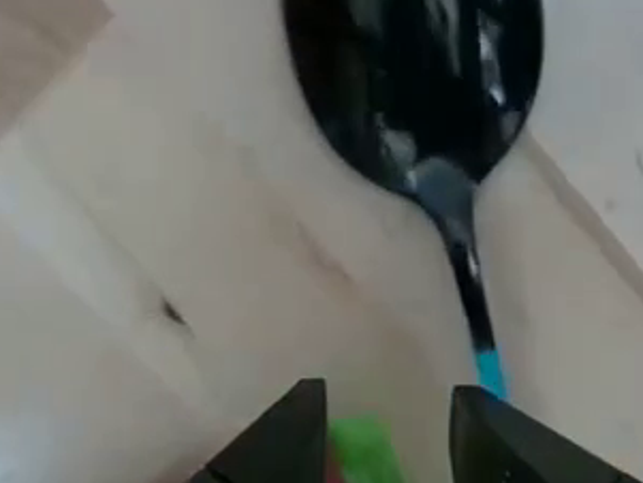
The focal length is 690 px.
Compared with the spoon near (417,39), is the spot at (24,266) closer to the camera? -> no
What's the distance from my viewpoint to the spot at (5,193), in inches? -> approx. 5.7 in
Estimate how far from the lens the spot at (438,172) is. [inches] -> approx. 5.0 in
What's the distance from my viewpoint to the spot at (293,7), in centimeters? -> approx. 12.6 cm
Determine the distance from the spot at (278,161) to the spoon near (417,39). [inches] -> approx. 1.4 in
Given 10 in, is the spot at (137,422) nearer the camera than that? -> yes
